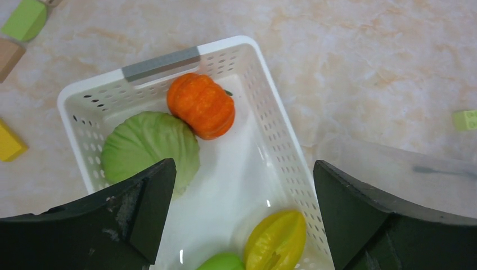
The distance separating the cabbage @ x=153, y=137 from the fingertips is 12.3 centimetres.
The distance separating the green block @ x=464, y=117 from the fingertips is 43.8 centimetres.
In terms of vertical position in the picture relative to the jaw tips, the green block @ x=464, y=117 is further up.
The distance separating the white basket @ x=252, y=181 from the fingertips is 18.8 centimetres.
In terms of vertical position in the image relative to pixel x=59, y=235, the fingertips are further up.
